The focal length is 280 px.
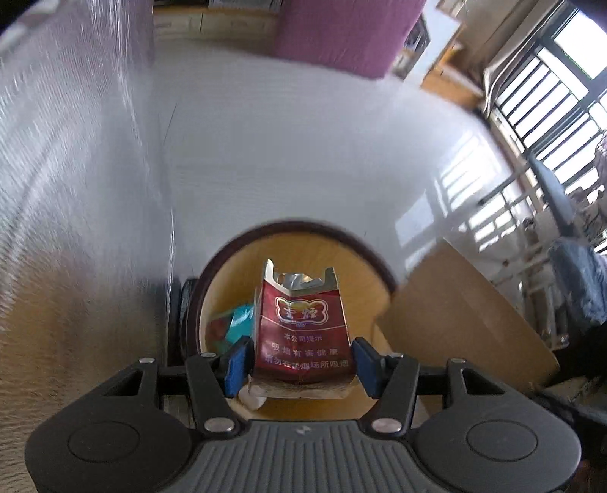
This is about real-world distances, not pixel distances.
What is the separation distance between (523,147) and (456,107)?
2.135 ft

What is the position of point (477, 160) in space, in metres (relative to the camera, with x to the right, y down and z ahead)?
(1.164, -0.783, 1.514)

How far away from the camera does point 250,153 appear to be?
974mm

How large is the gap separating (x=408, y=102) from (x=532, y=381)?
189.4 centimetres

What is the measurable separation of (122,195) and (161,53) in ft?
5.192

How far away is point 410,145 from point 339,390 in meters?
1.481

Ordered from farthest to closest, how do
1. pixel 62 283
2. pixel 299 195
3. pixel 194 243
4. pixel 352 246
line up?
pixel 299 195 → pixel 194 243 → pixel 352 246 → pixel 62 283

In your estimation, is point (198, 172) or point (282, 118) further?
point (282, 118)

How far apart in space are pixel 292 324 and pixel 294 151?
3.359 ft

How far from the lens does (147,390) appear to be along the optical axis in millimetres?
70

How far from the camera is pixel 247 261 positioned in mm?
311

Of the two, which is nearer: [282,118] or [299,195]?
[299,195]

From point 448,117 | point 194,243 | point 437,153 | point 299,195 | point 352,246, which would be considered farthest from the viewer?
point 448,117

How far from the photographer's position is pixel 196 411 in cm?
6.5

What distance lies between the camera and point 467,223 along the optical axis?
1234 millimetres

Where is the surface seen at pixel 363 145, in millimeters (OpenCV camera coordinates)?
(273, -599, 1173)

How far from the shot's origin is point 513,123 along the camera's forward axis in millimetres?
1645

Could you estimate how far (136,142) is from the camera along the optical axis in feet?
0.795

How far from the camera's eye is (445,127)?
1518 millimetres

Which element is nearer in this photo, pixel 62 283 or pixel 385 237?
pixel 62 283

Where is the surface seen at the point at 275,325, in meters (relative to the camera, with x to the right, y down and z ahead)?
(-0.015, 0.025, 0.149)

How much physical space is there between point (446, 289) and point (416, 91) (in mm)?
2099

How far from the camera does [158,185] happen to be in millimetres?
347
